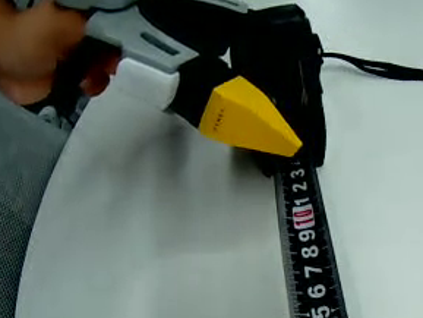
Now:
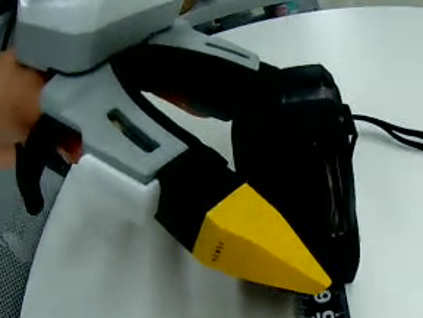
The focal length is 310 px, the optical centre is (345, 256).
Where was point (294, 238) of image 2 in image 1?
[271, 108]
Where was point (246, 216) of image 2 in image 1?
[241, 93]
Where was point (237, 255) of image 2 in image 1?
[233, 122]
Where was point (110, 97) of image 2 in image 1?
[140, 25]
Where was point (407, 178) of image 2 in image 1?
[369, 96]
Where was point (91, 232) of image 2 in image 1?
[98, 165]
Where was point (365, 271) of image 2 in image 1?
[332, 159]
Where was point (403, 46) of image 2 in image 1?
[374, 5]
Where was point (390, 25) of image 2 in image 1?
out of view
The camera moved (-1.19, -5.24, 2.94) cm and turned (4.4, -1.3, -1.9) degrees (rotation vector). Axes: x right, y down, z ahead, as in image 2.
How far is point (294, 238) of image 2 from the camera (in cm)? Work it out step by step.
Match in image 1: (271, 108)
Lens distortion: too large to triangulate
Estimated depth ≈ 10.4 cm
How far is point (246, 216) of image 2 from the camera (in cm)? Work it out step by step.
Match in image 1: (241, 93)
Lens distortion: too large to triangulate
Estimated depth ≈ 9.7 cm
